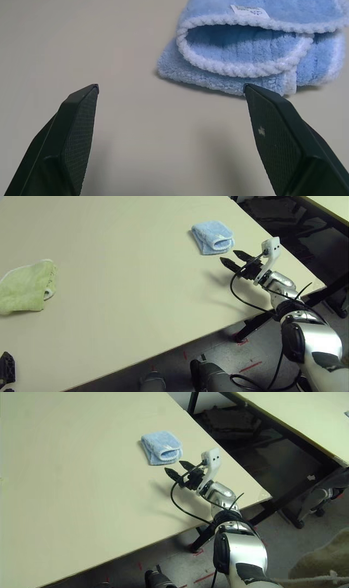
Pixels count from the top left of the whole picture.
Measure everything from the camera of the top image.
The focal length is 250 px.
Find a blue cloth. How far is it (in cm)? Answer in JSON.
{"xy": [262, 31], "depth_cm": 17.8}
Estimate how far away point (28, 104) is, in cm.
25.5
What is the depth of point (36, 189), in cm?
7.1
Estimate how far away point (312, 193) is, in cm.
7.9
